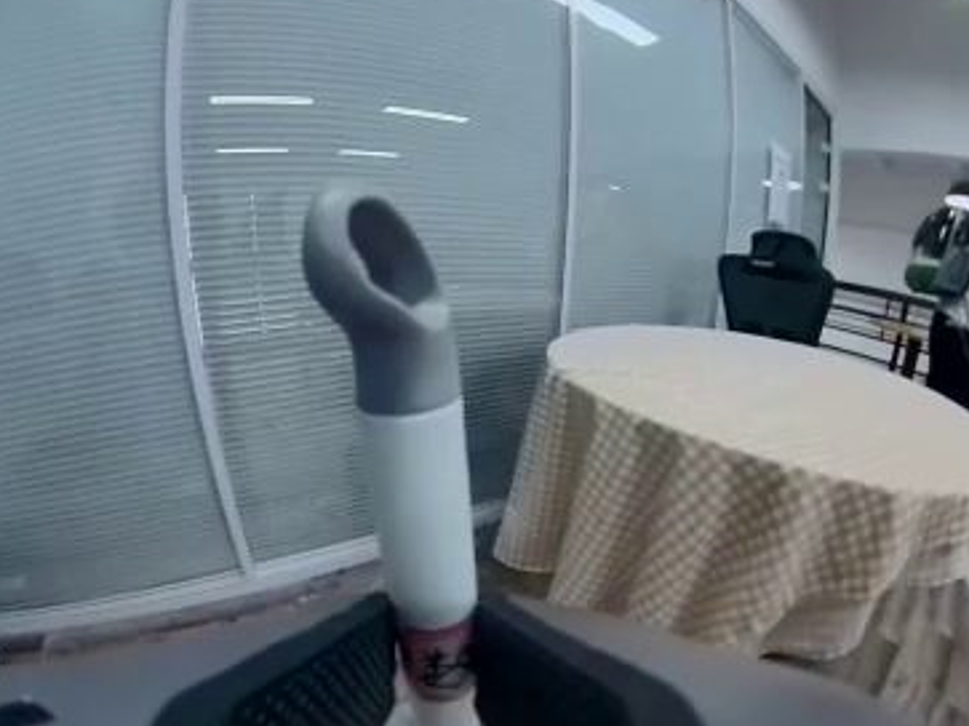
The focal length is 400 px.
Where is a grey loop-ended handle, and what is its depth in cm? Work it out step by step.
Pixel: (399, 367)
Edges: (333, 185), (426, 409)
Size in pixels = √((426 − 333)² + (409 − 185)²) = 243 px
Real size ≈ 4.5 cm
Depth = focal length × real size / size in pixels = 400 × 4.5 / 243 = 7.4 cm
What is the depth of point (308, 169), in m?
0.833
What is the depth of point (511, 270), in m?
1.163
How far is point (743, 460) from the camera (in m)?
0.406
